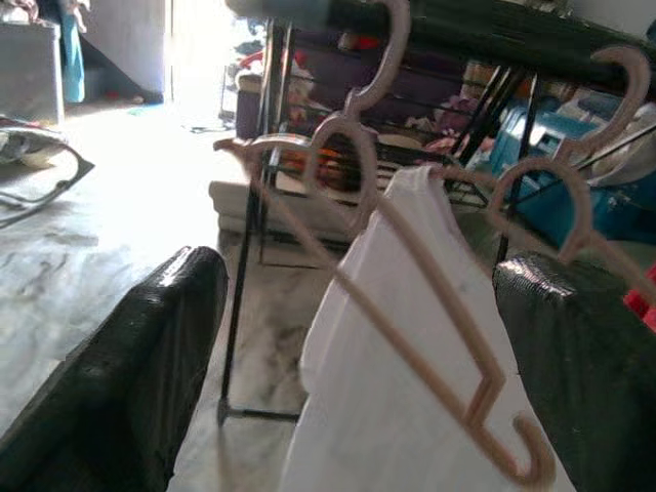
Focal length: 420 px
[request] Does the dark rail near (491, 30) appear deeper in the image than point (146, 347)? Answer yes or no.
[reply] yes
[request] Distance from camera to point (156, 246) minus distance to point (151, 301): what is it? Round it. Don't use digits.
[reply] one hundred thirty-four centimetres
[request] Say whether point (11, 344) sits closer to the lens than point (128, 316) does. Answer yes or no.
[reply] no
[request] please estimate depth for point (437, 198)
Round it. Don't use digits.
[reply] thirty-six centimetres
[request] Based on this photo, what's the distance between point (437, 198) and the dark rail near (491, 30)? Round it. Don't use digits.
[reply] fourteen centimetres
[request] How far back from the lens is point (464, 159)? Round it. Don't use digits.
[reply] one hundred eighteen centimetres
[request] Any idea how far point (464, 159) is from point (146, 347)? Round it. Don't use digits.
[reply] one hundred twenty-two centimetres
[request] what's the real distance point (11, 344) to point (128, 316)
Round it. Don't use digits.
[reply] one hundred sixteen centimetres
